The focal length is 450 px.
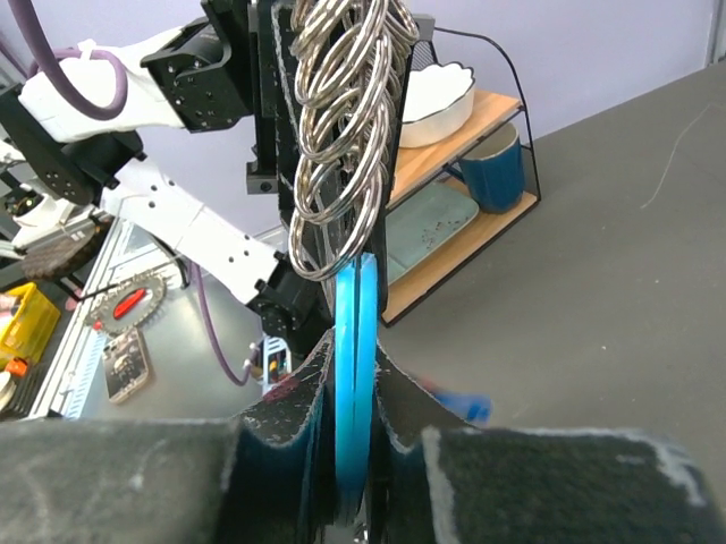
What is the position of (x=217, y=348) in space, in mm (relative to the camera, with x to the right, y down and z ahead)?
(-227, 114, 693)

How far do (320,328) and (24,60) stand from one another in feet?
1.81

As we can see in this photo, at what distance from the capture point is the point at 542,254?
23.26 inches

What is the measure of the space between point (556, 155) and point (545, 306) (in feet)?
0.98

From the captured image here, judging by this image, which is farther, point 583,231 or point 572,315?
point 583,231

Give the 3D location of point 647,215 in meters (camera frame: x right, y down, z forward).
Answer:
(0.367, -0.077, 0.568)

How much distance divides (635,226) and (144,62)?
57.0 centimetres

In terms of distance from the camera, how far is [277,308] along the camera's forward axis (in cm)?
52.2

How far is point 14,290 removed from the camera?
81.02 inches

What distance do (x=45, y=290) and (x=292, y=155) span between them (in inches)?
94.01

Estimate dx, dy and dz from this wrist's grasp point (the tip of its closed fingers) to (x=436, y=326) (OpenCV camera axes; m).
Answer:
(0.099, 0.046, 0.429)

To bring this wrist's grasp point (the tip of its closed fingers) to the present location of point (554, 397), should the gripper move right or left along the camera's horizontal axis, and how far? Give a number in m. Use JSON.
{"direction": "right", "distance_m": 0.204}

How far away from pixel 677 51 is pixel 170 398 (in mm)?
1002

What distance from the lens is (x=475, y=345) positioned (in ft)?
1.77

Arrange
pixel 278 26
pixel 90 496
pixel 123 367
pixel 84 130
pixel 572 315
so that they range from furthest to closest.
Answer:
pixel 123 367 > pixel 572 315 > pixel 84 130 > pixel 278 26 > pixel 90 496

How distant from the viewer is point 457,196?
670 mm

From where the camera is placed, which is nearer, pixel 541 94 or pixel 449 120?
pixel 449 120

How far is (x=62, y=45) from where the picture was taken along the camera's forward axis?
605 mm

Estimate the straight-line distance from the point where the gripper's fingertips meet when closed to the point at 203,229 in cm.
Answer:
39.6

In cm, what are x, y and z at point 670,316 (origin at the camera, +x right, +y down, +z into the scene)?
(33.1, 4.4, 47.2)

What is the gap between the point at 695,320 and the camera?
0.46 meters

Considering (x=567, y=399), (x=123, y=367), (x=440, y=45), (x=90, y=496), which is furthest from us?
(x=123, y=367)

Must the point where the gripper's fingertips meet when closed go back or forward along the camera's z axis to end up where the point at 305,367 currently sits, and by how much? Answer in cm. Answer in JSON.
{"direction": "back", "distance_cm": 4.1}

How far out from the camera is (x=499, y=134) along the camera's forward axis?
0.57 metres

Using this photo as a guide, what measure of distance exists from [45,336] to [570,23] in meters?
2.35

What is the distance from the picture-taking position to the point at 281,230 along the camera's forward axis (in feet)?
2.81

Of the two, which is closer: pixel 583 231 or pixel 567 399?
pixel 567 399
